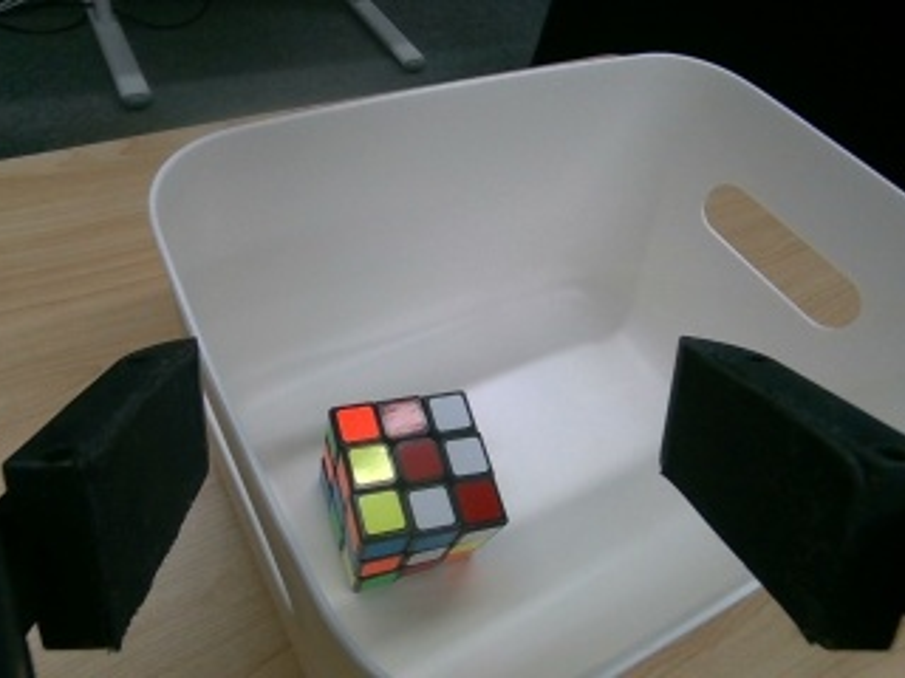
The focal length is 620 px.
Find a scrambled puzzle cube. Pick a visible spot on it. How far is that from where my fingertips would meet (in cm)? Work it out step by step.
Where the fingertips would meet: pixel (425, 380), depth ~ 11.4 cm
Scrambled puzzle cube: pixel (417, 512), depth ~ 21.9 cm
Ahead = object depth - fingertip depth = 21.9 - 11.4 = 10.5 cm
Right of the fingertips ~ 0.6 cm
Down from the fingertips ~ 5.4 cm
Straight-line distance = sqrt(ahead**2 + right**2 + down**2) = sqrt(10.5**2 + 0.6**2 + 5.4**2) = 11.8 cm
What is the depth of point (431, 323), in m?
0.336
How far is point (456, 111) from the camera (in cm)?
23.7
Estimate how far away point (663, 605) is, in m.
0.265
